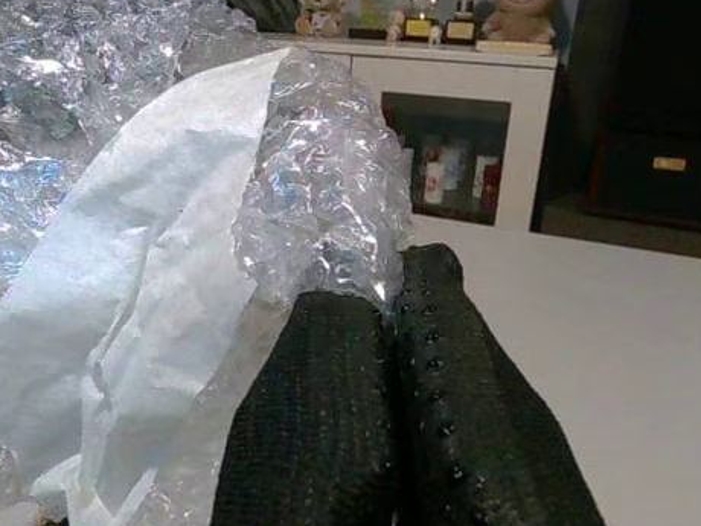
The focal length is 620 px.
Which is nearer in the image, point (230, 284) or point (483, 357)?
point (483, 357)

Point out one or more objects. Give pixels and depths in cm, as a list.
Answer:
- white tissue-like sheet [130, 304]: 11.0 cm

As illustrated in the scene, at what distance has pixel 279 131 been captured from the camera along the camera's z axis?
4.20 inches

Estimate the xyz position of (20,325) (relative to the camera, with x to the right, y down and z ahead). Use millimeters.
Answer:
(-60, 11, 111)

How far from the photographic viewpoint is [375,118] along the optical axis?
4.41 inches

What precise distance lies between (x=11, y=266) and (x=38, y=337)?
1.8 cm

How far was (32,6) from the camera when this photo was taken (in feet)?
0.409

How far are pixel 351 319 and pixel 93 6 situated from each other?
0.324 ft

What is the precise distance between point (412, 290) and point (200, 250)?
0.039 m

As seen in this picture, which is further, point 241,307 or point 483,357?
point 241,307

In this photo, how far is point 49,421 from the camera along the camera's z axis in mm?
118

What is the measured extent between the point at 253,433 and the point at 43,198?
8.4cm

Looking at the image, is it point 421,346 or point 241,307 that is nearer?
point 421,346

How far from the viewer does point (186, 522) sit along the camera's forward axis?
0.108 m

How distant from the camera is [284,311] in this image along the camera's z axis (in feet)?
0.307

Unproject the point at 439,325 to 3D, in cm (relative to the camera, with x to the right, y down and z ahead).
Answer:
(1.1, 0.7, 7.5)

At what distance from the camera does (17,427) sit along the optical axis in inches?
4.65

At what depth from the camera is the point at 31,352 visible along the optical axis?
0.369ft
